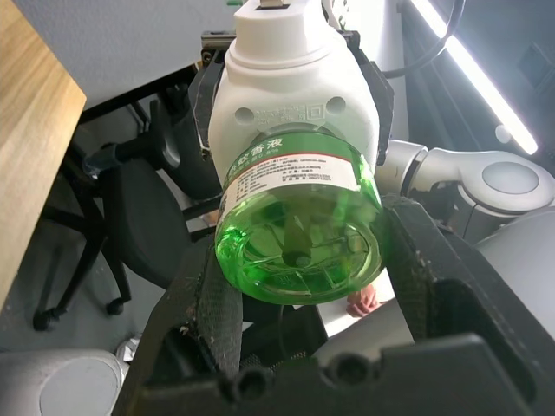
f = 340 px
Point (126, 393) lies at roughly 2.6 inches from the camera.
The estimated depth of point (303, 266) from the camera is 3.6 inches.
Point (532, 355) lies at roughly 2.4 inches from the camera.
The z-distance from the camera to point (146, 243) is 34.3 inches.
The distance between the lens and point (211, 339) is 2.8 inches.
From the lens, point (133, 378) is about 2.6 inches away.
The estimated depth of point (202, 240) from the camera is 3.8 inches.
